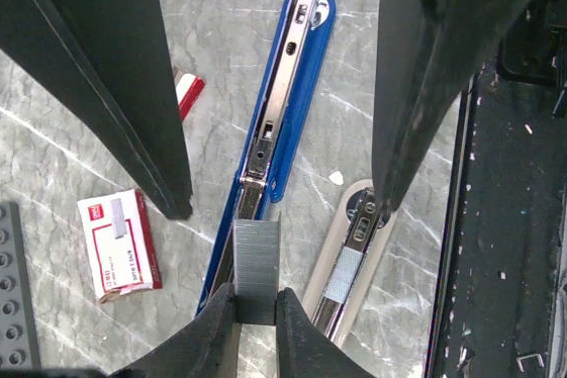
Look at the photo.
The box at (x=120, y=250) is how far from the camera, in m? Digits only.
0.278
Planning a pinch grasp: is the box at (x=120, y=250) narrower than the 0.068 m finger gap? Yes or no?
Yes
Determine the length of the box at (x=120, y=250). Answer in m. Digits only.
0.064
